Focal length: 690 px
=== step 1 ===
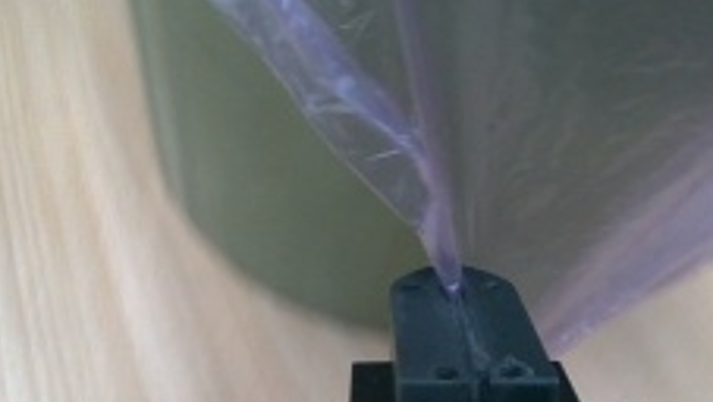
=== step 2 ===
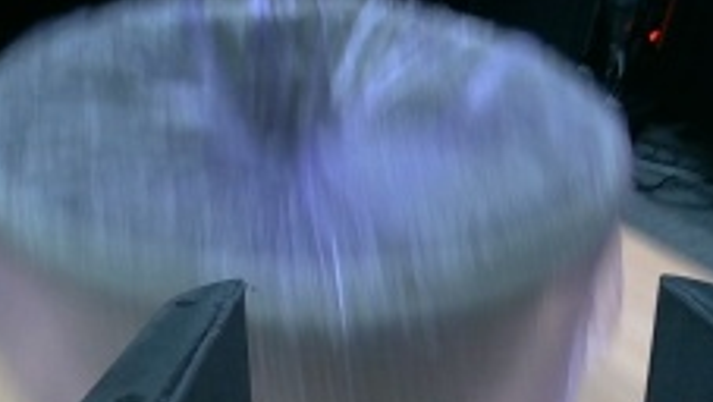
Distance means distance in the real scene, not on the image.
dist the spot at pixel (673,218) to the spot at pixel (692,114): 311 millimetres
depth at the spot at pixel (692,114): 1861 millimetres
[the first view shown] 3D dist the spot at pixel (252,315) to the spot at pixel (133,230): 43 millimetres
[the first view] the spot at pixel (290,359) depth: 181 millimetres
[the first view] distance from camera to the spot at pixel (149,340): 177 millimetres
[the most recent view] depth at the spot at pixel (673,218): 1763 millimetres
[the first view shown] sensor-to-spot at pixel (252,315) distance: 188 millimetres
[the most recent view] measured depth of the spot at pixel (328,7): 324 millimetres
